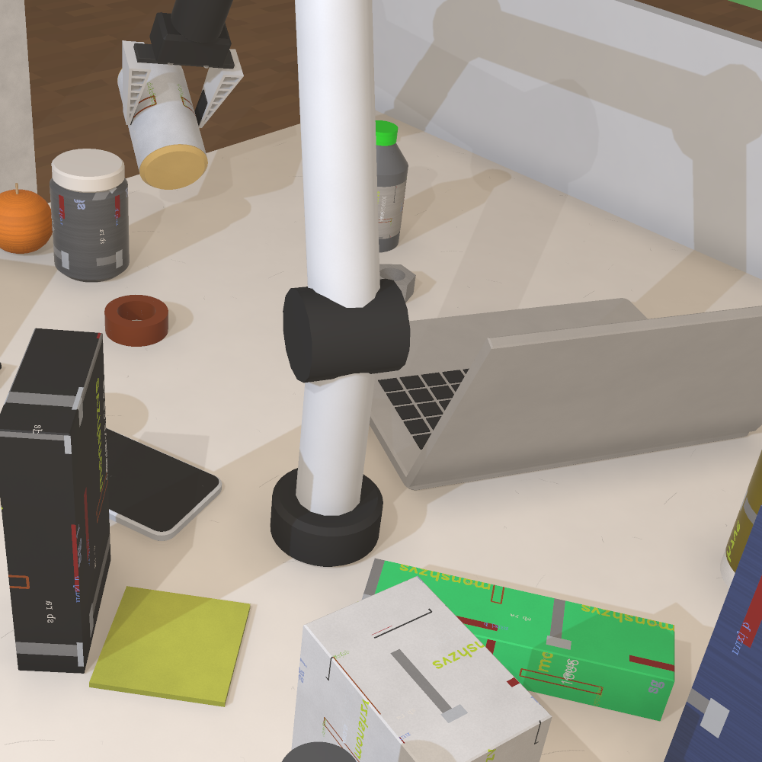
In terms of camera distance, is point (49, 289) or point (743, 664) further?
point (49, 289)

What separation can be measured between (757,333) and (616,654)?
0.242 meters

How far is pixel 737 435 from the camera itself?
0.952 meters

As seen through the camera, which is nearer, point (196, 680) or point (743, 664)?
point (743, 664)

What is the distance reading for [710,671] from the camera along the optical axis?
589 millimetres

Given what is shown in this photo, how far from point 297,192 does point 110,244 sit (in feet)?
0.897

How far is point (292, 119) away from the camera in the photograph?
137.84 inches

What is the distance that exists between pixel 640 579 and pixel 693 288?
44.3cm

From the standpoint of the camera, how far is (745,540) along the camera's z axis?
0.783 metres

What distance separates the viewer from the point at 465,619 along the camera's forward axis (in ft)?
2.316

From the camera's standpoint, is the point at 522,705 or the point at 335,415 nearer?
the point at 522,705

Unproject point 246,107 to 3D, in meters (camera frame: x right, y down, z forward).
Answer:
(-0.407, -0.827, 3.537)

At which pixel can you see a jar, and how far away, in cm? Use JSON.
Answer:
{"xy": [90, 215], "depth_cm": 100.7}

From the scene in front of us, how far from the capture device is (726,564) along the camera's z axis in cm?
80.9

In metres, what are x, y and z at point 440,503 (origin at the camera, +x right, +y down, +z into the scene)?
(0.043, 0.089, 0.850)

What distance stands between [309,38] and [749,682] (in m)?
0.413

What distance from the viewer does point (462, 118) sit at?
4.508ft

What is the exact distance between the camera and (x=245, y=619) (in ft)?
2.398
